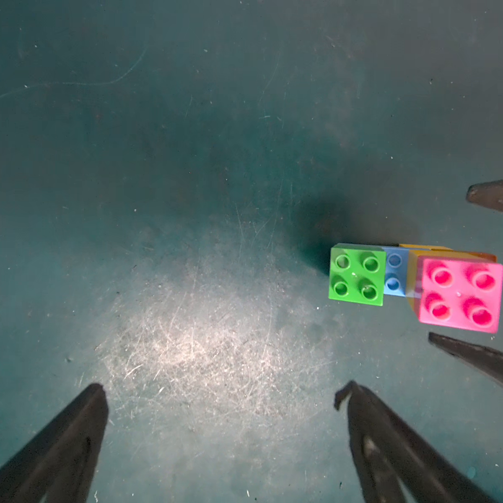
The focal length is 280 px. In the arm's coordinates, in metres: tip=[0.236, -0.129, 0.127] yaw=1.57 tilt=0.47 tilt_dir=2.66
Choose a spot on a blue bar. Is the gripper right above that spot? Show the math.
Blue bar: at (395, 272)
Going straight down, the gripper lands at: (191, 309)
Error right in the picture ≈ 0.126 m
Error up in the picture ≈ 0.028 m
Picture right, in the arm's axes = (cos(yaw), sin(yaw)) = (cos(1.57), sin(1.57)) = (0.001, 1.000)
Picture up, in the arm's axes = (-sin(yaw), cos(yaw)) = (-1.000, 0.001)
Move = error right × picture right + error up × picture up = 0.126 × (0.001, 1.000) + 0.028 × (-1.000, 0.001) = (-0.028, 0.126) m
Target = tip + move = (0.236, -0.129) + (-0.028, 0.126) = (0.208, -0.003) m
Length of the move = √((-0.028)² + 0.126²) = 0.129 m
Lined up (within 0.02 m)? 0.129 ≥ 0.02, so no
